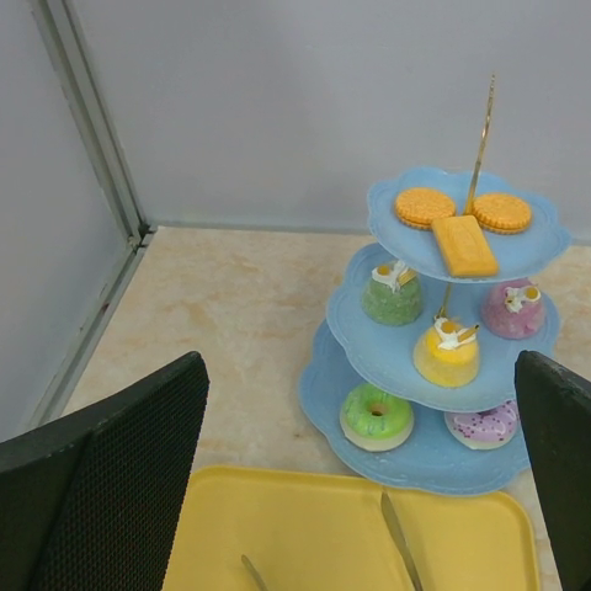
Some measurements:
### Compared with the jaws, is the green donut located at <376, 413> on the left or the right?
right

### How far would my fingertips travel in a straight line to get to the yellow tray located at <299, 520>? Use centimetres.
35.3 cm

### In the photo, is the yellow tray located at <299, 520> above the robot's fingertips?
no

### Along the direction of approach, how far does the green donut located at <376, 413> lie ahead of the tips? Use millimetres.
157 mm

